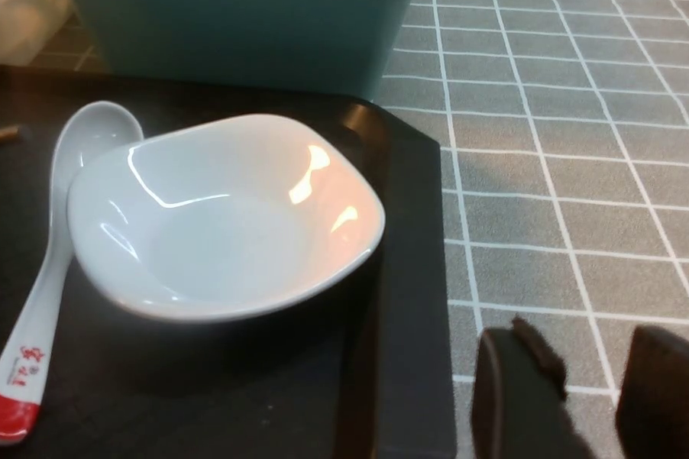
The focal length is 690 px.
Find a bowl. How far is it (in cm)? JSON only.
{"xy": [226, 213], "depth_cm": 32.9}
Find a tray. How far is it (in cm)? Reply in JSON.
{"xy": [315, 381], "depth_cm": 26.5}
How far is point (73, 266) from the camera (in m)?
0.307
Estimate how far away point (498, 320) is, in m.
0.298
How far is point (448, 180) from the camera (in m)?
0.375
